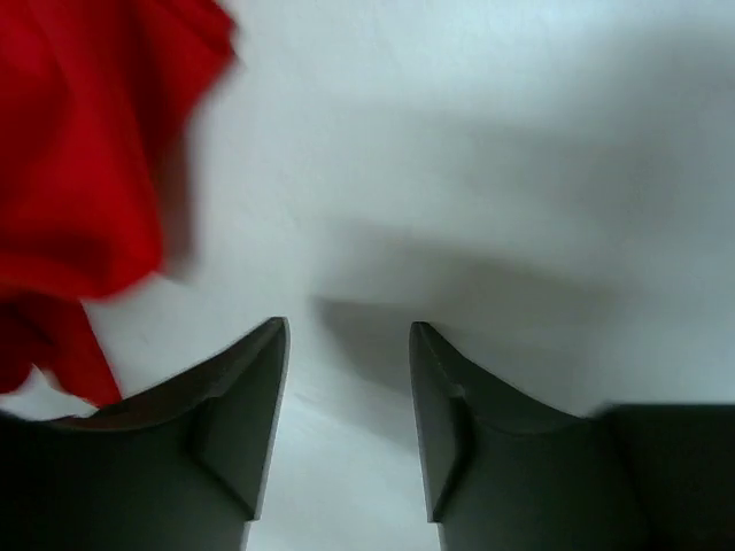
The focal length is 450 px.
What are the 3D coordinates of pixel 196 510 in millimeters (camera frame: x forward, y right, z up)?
(73, -28, -38)

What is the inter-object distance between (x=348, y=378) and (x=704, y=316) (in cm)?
11.8

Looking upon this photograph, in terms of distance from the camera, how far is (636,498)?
33 mm

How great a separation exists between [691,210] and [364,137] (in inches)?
3.26

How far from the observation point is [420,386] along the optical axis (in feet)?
0.411

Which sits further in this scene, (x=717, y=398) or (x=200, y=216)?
(x=200, y=216)

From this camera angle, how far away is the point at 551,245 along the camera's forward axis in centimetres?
11.6

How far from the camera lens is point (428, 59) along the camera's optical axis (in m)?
0.111

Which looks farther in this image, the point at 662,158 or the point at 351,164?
the point at 351,164

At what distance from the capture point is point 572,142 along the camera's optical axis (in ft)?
0.340

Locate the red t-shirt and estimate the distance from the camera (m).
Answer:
[80,195], 0.181 m

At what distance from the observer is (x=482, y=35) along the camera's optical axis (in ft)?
0.339

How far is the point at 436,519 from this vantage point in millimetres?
98

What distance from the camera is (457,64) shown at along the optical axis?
0.109 m

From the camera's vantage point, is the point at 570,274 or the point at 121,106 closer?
the point at 570,274

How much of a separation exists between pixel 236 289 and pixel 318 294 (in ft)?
0.143

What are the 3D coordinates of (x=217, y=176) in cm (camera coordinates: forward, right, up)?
(16.4, -5.5, 3.9)

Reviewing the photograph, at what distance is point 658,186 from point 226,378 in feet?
0.337
